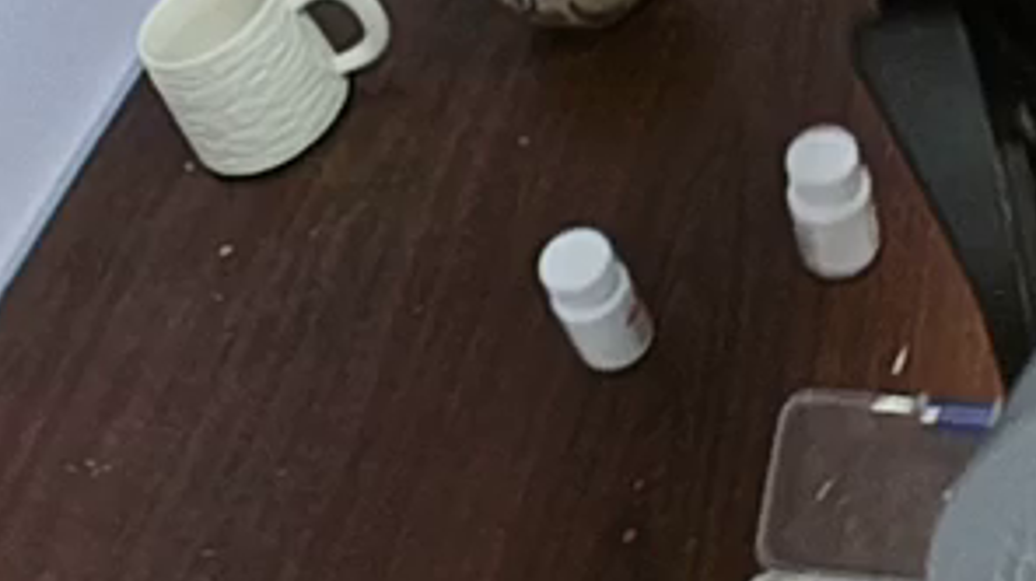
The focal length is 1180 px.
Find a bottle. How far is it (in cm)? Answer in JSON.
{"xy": [596, 302], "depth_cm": 45.7}
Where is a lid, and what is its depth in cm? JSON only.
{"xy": [862, 477], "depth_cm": 41.6}
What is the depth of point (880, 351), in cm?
45.1
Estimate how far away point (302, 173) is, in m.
0.638
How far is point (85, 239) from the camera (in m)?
0.665
